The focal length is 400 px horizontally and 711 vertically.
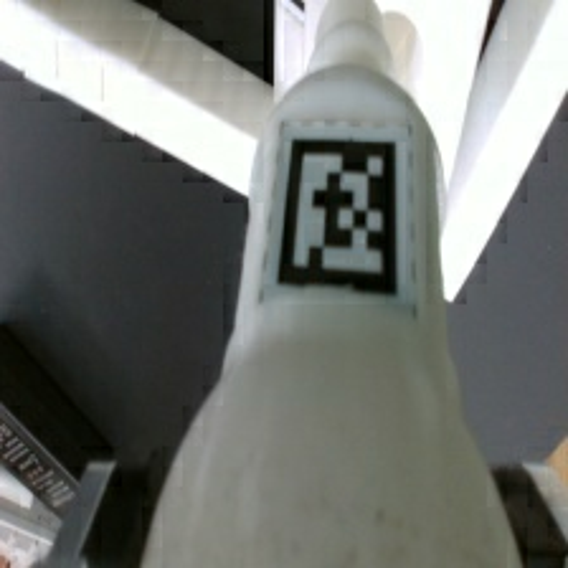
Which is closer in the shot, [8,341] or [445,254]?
[445,254]

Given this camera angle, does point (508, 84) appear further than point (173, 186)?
No

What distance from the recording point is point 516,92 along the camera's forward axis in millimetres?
165

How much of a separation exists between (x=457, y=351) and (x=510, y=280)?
4.4 centimetres

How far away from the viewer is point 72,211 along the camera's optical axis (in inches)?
9.82

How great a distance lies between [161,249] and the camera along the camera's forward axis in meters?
0.257

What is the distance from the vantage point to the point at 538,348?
26.7 cm

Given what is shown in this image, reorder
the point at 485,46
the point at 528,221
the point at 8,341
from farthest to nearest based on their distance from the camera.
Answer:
1. the point at 8,341
2. the point at 528,221
3. the point at 485,46

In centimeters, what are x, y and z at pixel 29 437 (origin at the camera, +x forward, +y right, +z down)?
(30.3, -19.5, 6.7)

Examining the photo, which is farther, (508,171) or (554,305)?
(554,305)

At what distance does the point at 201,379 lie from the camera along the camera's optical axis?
0.308 metres

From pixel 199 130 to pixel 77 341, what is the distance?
177mm

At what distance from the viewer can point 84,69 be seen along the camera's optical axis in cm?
17.6

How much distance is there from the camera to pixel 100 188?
0.241 m

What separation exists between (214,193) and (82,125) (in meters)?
0.075

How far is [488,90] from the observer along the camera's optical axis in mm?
178

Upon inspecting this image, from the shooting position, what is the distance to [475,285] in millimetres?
249

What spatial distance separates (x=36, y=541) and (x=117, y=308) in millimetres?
196

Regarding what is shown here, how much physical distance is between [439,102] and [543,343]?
16.1cm

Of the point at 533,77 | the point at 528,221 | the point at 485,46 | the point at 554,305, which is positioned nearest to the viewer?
the point at 533,77

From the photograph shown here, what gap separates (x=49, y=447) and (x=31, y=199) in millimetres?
124

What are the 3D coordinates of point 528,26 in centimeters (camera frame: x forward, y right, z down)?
(15.9, 9.5, -5.6)

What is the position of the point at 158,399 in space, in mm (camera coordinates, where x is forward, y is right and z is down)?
(323, -104, 54)
